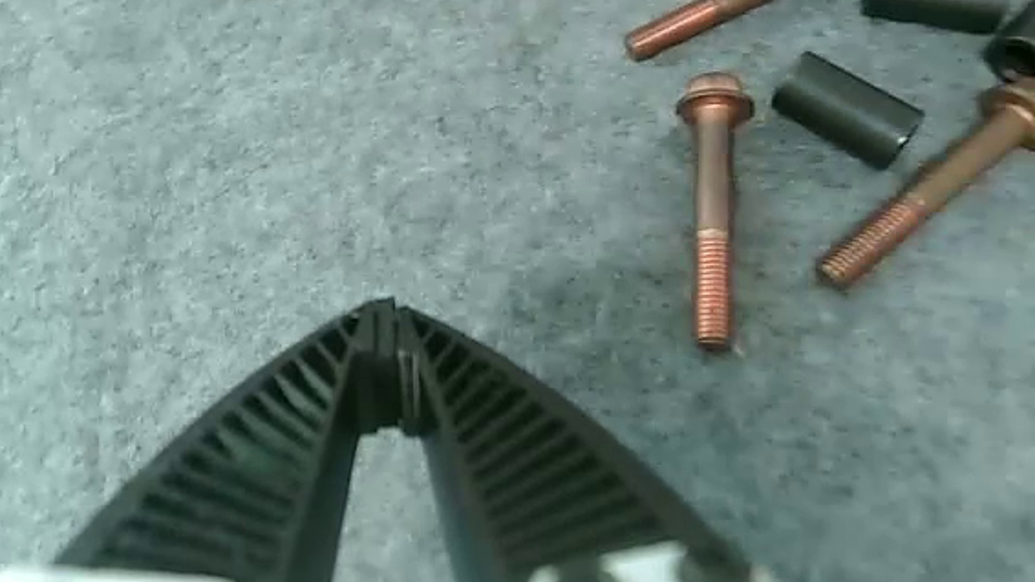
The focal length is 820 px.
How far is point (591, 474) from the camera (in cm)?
9.1
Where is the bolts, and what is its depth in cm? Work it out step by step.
Pixel: (710, 204)
Opposite edges: (715, 74), (715, 350)
Size in pixels = 350 - 74 = 276 px
True size ≈ 7.5 cm
Depth = focal length · true size / size in pixels = 820 · 7.5 / 276 = 22.3 cm
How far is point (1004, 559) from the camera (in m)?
0.18
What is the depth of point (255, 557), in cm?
8.0
